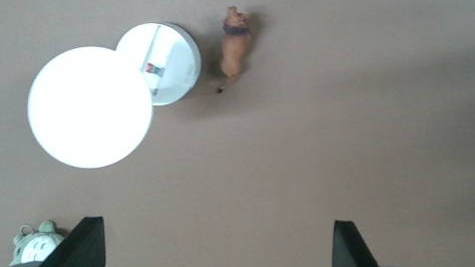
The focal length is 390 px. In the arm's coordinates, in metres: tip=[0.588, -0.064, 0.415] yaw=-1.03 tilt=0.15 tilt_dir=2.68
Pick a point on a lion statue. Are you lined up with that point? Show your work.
Lion statue: at (234, 46)
Where the gripper would land: (271, 90)
Gap right in the picture ≈ -0.044 m
Gap up in the picture ≈ 0.067 m
Picture right, in the arm's axes = (cos(yaw), sin(yaw)) = (cos(-1.03), sin(-1.03)) = (0.515, -0.857)
Picture up, in the arm's axes = (-sin(yaw), cos(yaw)) = (0.857, 0.515)
Move = gap right × picture right + gap up × picture up = -0.044 × (0.515, -0.857) + 0.067 × (0.857, 0.515) = (0.035, 0.072) m
Goal = tip + move = (0.588, -0.064) + (0.035, 0.072) = (0.623, 0.008) m
Distance to move = √(0.035² + 0.072²) = 0.080 m
Lined up (within 0.02 m)? 0.080 ≥ 0.02, so no
